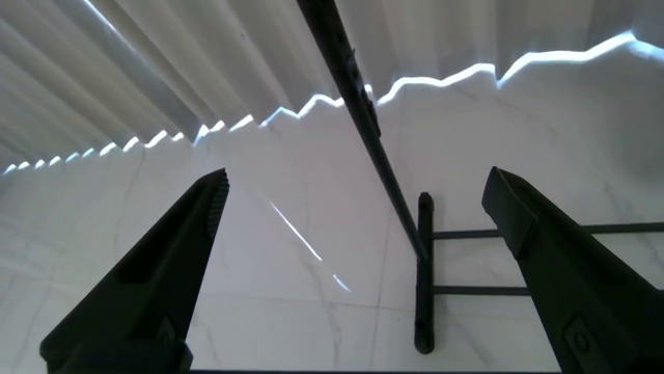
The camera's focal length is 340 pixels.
Taking 3 meters as the threshold, is the point at <75, 295> beyond it from the camera? Answer: No.
what depth is the point at <498, 37> at
Report lengths in m. Answer: 1.00
Estimate how far from the lens the point at <52, 176> is. Report lengths in m. Answer: 1.89
How far apart, point to point, are the point at <75, 220> and the point at <498, 37>? Report lengths in m. Answer: 1.86
The point at <23, 75> is it farther from camera than the point at <458, 132>? Answer: Yes.
If you measured from the camera, would the point at <75, 220> or the point at <297, 101> be closer? Answer: point at <297, 101>
Any idea how far the point at <75, 295> is from the point at <52, 176>? Report lengths in m. Answer: 1.01
